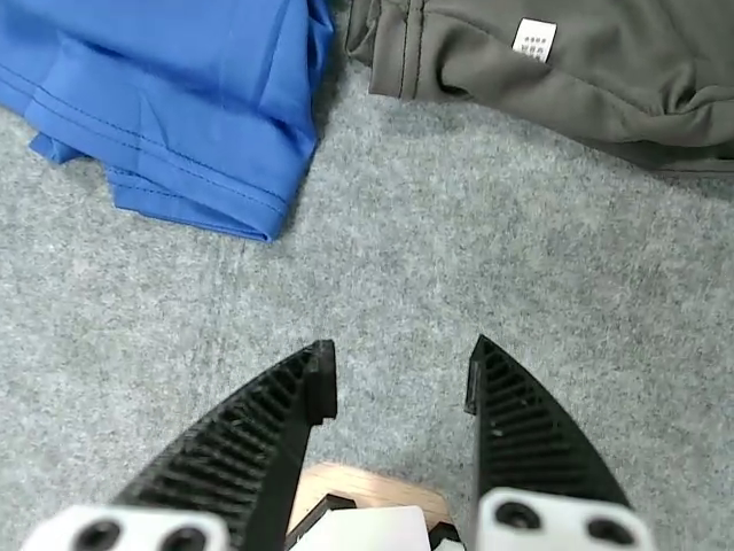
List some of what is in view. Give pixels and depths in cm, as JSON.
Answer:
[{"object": "small white label", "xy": [532, 37], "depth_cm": 22.9}]

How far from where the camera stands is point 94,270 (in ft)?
0.80

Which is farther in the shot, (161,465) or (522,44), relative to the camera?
(522,44)

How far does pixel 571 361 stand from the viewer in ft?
0.76

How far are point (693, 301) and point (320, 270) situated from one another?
0.16 metres

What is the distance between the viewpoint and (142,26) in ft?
0.67

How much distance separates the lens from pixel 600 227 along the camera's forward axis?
0.754 feet

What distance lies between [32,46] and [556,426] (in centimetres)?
24.8

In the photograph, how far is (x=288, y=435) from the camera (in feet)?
0.33

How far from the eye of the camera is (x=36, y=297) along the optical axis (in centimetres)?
24.5

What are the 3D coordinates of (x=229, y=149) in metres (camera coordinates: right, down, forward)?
(-0.053, -0.050, 0.221)

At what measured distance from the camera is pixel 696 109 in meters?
0.23

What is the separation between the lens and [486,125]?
9.13 inches

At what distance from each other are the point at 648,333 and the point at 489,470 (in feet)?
0.59

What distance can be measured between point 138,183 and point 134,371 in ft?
0.28

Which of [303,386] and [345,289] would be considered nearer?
[303,386]

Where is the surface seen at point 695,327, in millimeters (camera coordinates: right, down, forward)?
(148, 26, 228)

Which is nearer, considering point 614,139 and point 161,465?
point 161,465
